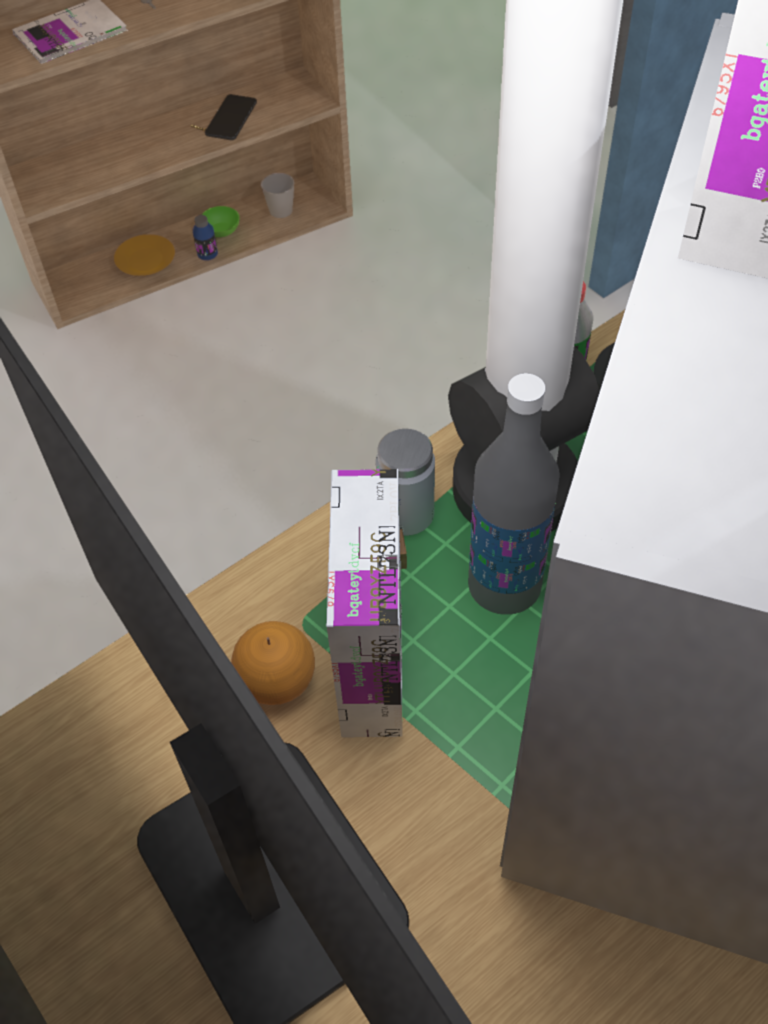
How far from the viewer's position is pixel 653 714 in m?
0.689

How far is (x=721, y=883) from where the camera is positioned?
33.72 inches

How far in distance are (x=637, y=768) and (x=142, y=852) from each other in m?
0.483

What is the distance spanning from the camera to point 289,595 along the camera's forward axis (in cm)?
118.2

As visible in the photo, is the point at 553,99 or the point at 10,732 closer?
the point at 553,99

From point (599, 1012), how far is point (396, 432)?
1.840 ft

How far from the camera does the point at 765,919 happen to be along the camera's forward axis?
883mm

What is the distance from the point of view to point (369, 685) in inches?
39.37

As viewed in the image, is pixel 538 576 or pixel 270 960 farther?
pixel 538 576

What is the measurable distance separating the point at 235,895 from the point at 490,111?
2524 millimetres

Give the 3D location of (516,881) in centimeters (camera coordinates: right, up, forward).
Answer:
(11.6, -32.3, 100.2)

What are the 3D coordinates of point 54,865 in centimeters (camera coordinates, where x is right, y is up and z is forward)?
(-29.4, -31.6, 102.3)

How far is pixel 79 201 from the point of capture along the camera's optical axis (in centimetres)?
240.3

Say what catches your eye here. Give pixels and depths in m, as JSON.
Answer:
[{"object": "monitor", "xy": [238, 792], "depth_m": 0.774}, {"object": "bottle", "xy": [513, 506], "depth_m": 1.011}]

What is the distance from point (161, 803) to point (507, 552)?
1.296ft

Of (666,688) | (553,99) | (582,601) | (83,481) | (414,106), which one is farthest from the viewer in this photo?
(414,106)

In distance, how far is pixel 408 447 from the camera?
1.144 meters

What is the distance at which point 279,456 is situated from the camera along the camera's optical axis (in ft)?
7.820
